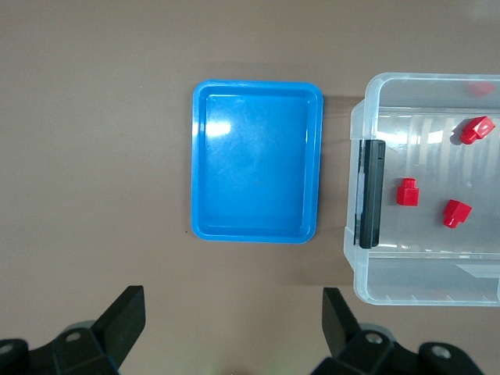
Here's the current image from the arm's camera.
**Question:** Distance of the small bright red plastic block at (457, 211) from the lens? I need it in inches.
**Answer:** ~24.9 inches

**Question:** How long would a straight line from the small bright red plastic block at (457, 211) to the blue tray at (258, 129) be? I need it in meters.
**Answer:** ~0.454 meters

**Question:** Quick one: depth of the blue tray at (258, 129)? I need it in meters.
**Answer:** ~0.643 meters

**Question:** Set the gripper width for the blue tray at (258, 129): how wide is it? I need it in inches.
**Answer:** ~10.4 inches

